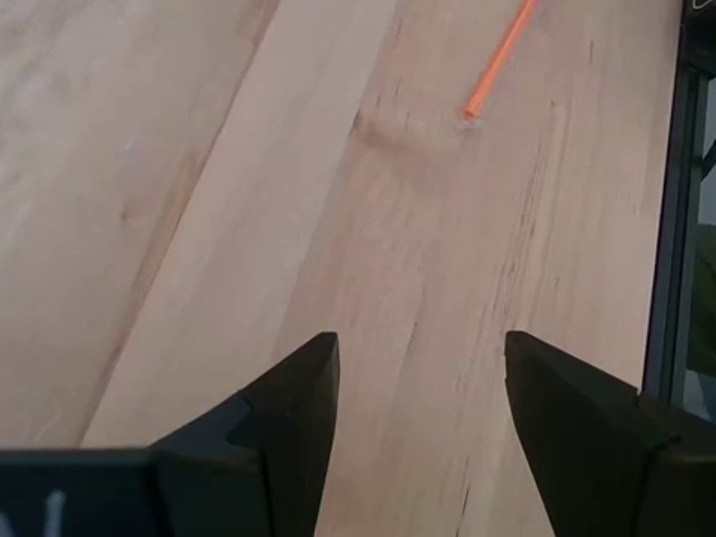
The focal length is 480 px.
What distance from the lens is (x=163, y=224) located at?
174 mm

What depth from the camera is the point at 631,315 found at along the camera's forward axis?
0.208 metres

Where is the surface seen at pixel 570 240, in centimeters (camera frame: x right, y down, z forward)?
(9.5, -1.2, 21.0)

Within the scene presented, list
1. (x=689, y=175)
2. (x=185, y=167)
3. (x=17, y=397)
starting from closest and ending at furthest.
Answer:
(x=17, y=397), (x=185, y=167), (x=689, y=175)

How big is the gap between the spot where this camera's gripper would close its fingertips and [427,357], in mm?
76

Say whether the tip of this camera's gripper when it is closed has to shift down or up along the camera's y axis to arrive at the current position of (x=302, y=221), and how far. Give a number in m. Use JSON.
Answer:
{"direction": "up", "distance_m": 0.038}

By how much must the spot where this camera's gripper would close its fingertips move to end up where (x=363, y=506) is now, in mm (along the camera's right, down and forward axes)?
(-14, 62, 56)

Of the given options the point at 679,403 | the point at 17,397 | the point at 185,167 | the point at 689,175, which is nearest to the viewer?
the point at 17,397

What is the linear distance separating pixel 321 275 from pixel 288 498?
117 millimetres

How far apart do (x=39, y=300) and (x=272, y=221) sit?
79 mm

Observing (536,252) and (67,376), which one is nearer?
(67,376)

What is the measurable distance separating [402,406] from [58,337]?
0.117m

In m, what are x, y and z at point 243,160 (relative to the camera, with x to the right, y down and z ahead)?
(-0.043, -0.041, 0.186)

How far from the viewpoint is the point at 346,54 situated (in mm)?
208

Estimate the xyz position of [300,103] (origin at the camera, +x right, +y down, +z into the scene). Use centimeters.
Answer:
(-2.3, -6.7, 19.7)

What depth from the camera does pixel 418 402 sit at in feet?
0.583

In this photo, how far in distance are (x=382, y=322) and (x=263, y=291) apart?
45 millimetres

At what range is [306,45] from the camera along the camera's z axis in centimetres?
20.4

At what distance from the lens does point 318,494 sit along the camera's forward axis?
88 mm

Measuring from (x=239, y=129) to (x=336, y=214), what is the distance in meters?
0.050

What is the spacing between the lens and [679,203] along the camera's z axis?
0.230 meters

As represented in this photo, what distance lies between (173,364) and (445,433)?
3.90 inches

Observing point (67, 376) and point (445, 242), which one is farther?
point (445, 242)

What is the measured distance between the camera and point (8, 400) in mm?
151

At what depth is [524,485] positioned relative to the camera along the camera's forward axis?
0.178 m

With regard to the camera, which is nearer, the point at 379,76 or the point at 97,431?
the point at 97,431

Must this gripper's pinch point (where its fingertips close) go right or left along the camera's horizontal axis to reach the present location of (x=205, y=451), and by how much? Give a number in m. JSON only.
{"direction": "left", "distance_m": 0.034}
